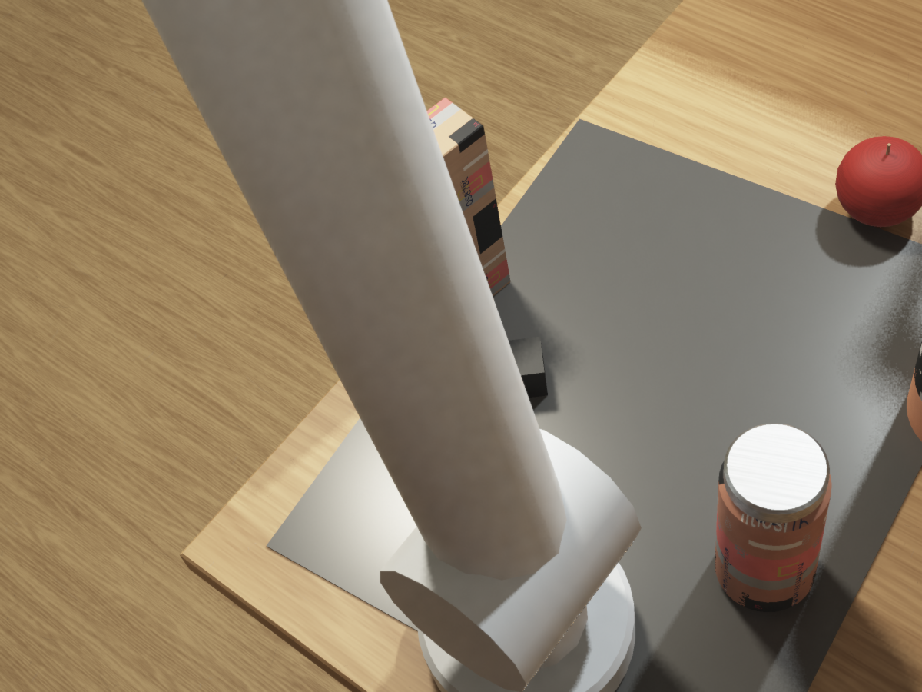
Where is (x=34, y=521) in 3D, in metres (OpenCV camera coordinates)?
(-0.585, 0.241, 1.896)

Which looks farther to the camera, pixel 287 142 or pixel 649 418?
pixel 649 418

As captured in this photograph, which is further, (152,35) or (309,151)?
(152,35)

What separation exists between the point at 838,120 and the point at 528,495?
555mm

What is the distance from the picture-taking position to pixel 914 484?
941 millimetres

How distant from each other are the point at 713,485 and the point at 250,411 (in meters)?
1.097

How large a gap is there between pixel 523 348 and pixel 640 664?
242mm

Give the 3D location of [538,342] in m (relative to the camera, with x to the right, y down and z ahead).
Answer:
(0.057, -0.003, 1.006)

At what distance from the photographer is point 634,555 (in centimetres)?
93.8

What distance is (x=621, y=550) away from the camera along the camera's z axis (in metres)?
0.808

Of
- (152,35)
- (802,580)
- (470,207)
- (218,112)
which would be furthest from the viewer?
(152,35)

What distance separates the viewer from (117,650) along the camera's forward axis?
1.774 meters

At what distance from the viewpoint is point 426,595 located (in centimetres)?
77.2

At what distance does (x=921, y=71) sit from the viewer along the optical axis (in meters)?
1.144

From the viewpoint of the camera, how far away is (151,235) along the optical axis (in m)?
2.156

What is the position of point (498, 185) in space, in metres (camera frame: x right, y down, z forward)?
(0.057, -0.246, 2.119)

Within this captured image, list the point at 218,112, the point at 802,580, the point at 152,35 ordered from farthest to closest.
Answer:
the point at 152,35
the point at 802,580
the point at 218,112

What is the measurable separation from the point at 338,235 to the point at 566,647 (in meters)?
0.406

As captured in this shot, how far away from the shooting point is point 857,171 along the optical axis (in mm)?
1024

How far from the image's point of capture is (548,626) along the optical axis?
2.535ft

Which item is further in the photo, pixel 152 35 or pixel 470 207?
pixel 152 35

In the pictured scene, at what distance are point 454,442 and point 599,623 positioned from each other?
26.8 centimetres

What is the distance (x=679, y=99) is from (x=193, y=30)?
2.458 feet
